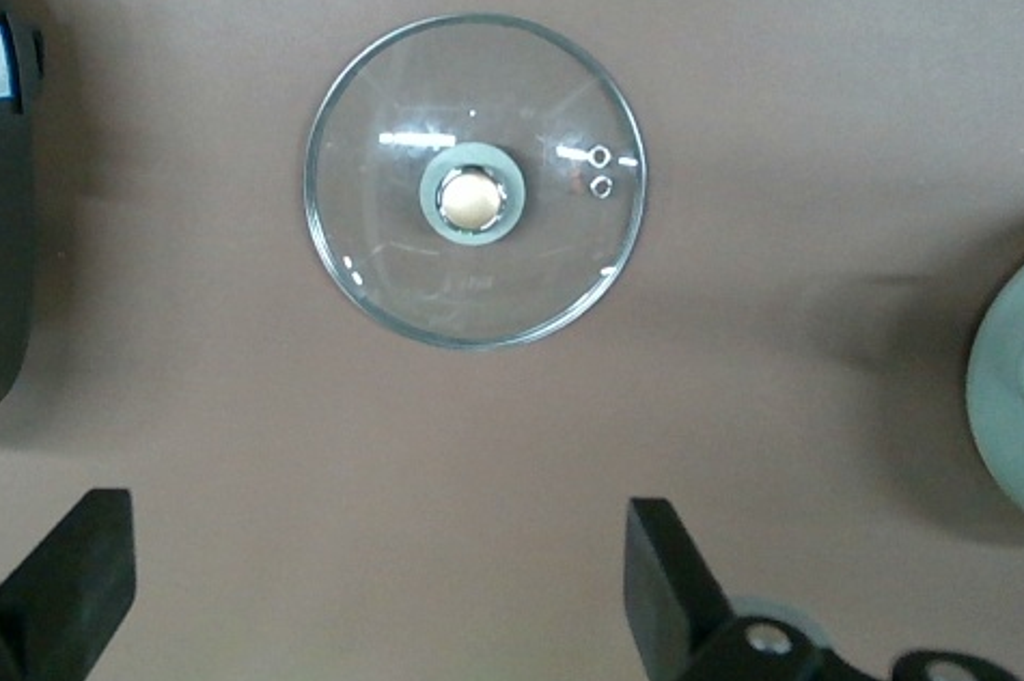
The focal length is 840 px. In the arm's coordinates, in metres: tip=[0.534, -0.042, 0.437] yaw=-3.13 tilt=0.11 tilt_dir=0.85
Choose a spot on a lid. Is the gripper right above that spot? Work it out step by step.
Lid: at (477, 184)
Spot straight below the gripper: (462, 218)
Offset right in the image: about 0.011 m
Offset up in the image: about 0.023 m
Image right, in the arm's axes = (cos(yaw), sin(yaw)) = (cos(-3.13), sin(-3.13)) = (-1.000, -0.012)
Image up, in the arm's axes = (-sin(yaw), cos(yaw)) = (0.012, -1.000)
Move = offset right * image right + offset up * image up = 0.011 * (-1.000, -0.012) + 0.023 * (0.012, -1.000) = (-0.011, -0.023) m
New position = tip + move = (0.534, -0.042) + (-0.011, -0.023) = (0.523, -0.065) m
Length of the move = sqrt((-0.011)^2 + (-0.023)^2) = 0.025 m
Lined up (within 0.02 m)? 0.025 >= 0.02, so no
